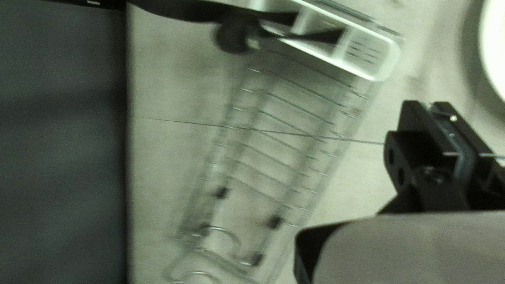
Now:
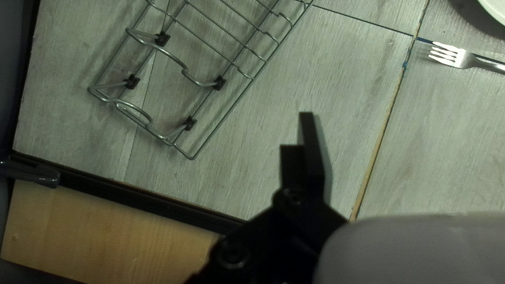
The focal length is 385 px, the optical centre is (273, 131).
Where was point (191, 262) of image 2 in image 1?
out of view
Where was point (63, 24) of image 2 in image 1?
[147, 188]
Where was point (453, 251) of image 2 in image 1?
on the gripper
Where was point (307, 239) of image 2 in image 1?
on the gripper
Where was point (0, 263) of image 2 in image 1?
out of view
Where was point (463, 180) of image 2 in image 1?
out of view
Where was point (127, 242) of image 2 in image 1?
out of view
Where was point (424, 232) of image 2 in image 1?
on the gripper
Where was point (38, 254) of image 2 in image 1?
out of view
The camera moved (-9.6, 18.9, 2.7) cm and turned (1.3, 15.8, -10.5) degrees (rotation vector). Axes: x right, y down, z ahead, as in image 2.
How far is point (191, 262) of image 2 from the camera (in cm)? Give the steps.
Match in image 1: out of view, so can't triangulate
Depth ≈ 53.8 cm
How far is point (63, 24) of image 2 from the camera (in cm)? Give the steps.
Match in image 1: (147, 188)
Lens distortion: small
With the camera's turn undone = (147, 188) rotated by (-1.3, -15.8, 10.5) degrees = (3, 168)
Parallax in y = 168 - 24 = 144 px
Pixels from centre = 168 - 131 = 37 px
Depth = (focal length · move down - pixels from centre · move ahead) / parallax = (385 · 18.9 - 37 · 2.7) / 144 = (7276.5 - 99.9) / 144 = 7176.6 / 144 = 49.8 cm
